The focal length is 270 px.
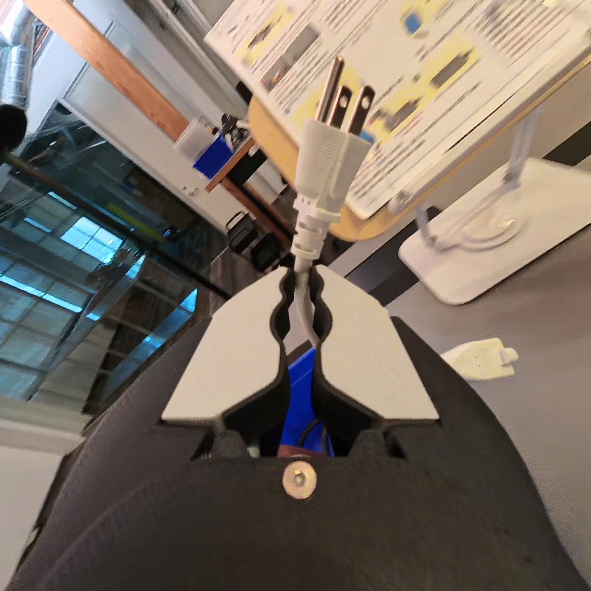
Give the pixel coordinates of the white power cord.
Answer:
(304, 304)

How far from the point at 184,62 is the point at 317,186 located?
4.484m

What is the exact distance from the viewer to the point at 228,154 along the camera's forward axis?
140.4cm

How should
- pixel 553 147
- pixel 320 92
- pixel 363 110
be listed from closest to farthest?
pixel 363 110 < pixel 320 92 < pixel 553 147

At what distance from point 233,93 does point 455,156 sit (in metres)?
4.202

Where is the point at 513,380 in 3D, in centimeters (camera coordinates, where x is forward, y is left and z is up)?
(27.9, -22.9, -8.8)

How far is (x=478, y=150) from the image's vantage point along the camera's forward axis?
26.3cm

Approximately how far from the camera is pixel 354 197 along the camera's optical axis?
29.9 cm

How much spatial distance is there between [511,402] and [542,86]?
0.293m

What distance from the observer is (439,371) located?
7.3 centimetres

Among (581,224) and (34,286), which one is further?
(34,286)

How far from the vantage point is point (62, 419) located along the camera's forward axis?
4079 mm

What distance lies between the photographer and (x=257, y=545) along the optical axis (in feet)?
0.139

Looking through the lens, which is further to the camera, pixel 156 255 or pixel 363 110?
pixel 156 255

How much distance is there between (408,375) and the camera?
0.237 feet

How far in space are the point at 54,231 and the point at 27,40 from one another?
3.531 meters

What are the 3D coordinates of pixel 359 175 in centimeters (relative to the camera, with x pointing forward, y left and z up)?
(29.7, -7.1, 13.4)

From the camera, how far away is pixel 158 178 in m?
3.567
